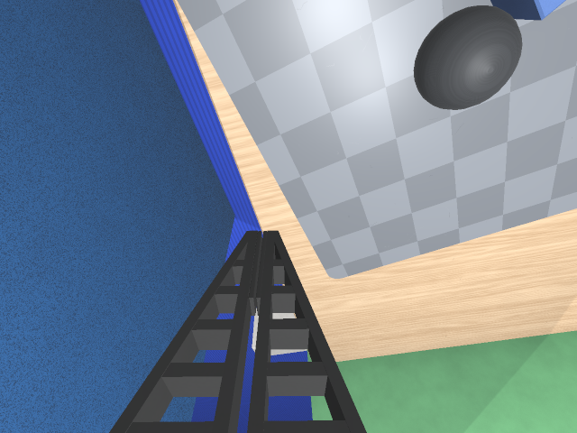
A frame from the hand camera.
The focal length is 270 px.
closer one (the ball at (468, 57), the spot at (53, 317)):
the ball at (468, 57)
the spot at (4, 11) / the ball at (468, 57) distance:
52.9 centimeters
the spot at (457, 234) depth from viewpoint:
34.8 centimeters
est. distance the spot at (479, 75) to the spot at (425, 274):
29.5 centimeters
closer to camera (the spot at (302, 225) vs the spot at (533, 263)):
the spot at (302, 225)
the spot at (4, 11) depth (from camera):
34.3 centimeters
